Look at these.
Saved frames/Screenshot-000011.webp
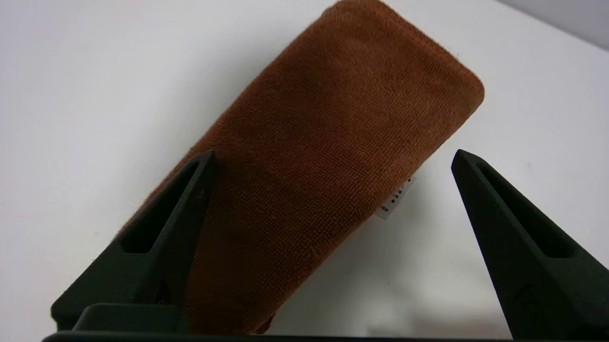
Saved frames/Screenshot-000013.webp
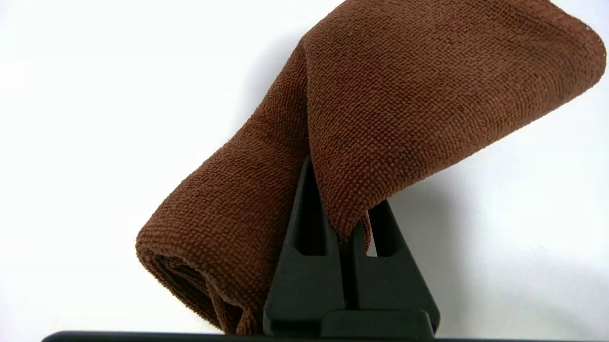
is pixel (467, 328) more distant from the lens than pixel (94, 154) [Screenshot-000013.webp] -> No
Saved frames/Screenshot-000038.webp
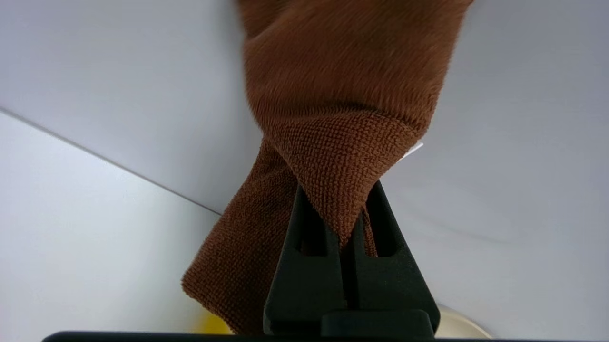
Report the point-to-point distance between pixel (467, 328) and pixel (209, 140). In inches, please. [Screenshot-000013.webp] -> 6.0
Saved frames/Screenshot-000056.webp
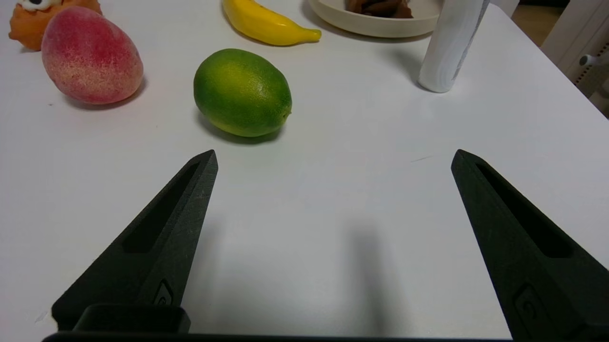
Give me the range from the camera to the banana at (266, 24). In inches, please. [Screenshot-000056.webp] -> 14.4
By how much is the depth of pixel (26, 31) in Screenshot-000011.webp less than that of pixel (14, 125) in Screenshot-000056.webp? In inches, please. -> 1.8
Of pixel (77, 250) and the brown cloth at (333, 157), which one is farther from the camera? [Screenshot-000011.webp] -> pixel (77, 250)
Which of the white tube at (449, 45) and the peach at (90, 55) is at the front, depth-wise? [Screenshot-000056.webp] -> peach
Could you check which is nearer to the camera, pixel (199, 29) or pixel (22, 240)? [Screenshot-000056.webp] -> pixel (22, 240)
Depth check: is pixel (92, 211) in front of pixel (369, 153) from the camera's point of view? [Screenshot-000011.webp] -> No
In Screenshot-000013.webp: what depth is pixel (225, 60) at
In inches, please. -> 7.1
